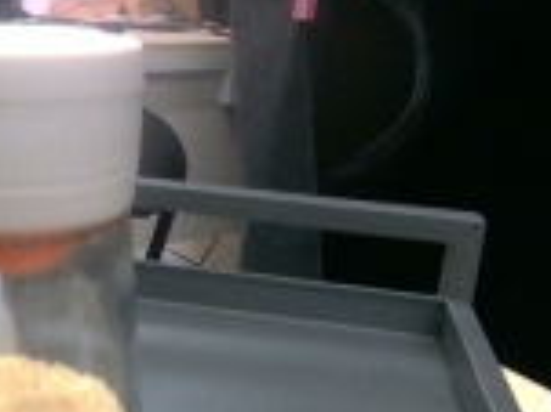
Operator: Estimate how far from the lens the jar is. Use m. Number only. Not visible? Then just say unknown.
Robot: 0.167
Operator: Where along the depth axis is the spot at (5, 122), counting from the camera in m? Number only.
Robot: 0.146
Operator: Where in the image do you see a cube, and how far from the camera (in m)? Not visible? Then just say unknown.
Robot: unknown
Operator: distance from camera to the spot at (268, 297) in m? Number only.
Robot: 0.380
